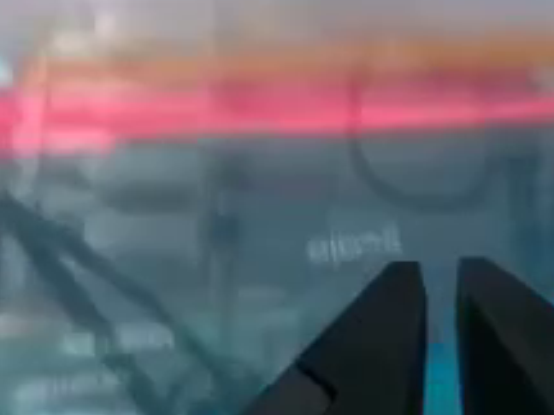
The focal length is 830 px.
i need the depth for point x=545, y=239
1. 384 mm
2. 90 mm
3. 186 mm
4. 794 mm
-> 3
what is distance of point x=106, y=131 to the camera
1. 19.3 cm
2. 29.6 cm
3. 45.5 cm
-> 1
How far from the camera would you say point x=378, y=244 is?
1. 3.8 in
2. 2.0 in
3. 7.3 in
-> 3
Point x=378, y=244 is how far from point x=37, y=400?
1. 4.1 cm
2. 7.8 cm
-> 2
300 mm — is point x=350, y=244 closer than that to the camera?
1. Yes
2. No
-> 1
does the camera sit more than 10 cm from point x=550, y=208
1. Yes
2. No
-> 1
